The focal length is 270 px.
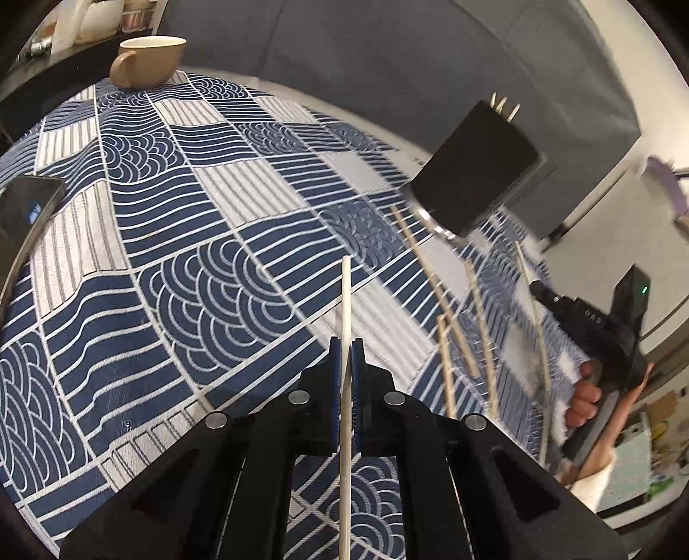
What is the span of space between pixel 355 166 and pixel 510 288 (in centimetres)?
28.4

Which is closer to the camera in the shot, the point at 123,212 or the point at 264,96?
the point at 123,212

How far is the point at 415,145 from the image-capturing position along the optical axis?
0.484 meters

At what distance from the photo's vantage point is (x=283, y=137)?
0.262 m

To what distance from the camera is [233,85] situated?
0.292 m

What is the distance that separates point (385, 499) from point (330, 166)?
0.298 metres

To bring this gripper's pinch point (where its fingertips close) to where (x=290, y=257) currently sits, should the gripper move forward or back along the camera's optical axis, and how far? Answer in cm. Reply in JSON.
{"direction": "forward", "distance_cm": 4.2}

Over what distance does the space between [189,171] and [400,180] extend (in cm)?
27.3

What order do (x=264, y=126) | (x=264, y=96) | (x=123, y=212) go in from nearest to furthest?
(x=123, y=212), (x=264, y=126), (x=264, y=96)

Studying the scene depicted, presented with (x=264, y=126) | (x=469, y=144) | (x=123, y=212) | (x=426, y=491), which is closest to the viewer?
(x=426, y=491)

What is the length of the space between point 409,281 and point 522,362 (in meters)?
0.187

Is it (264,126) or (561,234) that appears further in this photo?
(561,234)

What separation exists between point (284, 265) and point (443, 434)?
0.134m

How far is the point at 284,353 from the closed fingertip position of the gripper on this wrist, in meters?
0.032

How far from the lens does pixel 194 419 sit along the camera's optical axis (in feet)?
0.304

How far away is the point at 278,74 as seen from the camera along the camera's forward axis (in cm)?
34.7

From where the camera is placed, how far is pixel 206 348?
114 millimetres

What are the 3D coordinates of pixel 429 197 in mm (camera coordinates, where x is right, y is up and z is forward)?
(100, 99, 290)

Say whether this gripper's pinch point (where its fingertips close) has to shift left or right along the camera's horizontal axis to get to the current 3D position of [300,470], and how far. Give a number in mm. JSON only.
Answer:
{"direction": "left", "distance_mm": 20}

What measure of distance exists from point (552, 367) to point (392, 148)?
1.464 ft

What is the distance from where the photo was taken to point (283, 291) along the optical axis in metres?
0.156

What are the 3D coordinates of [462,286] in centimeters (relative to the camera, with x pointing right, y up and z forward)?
(12.9, -0.6, 26.7)

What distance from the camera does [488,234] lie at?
417mm

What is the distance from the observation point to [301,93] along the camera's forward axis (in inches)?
15.08

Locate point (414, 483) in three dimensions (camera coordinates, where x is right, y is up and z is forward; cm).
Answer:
(1.6, -4.6, 4.5)

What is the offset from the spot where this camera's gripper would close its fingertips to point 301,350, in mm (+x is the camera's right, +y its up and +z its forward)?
(-23, -3, 10)

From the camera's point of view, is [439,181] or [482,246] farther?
[482,246]
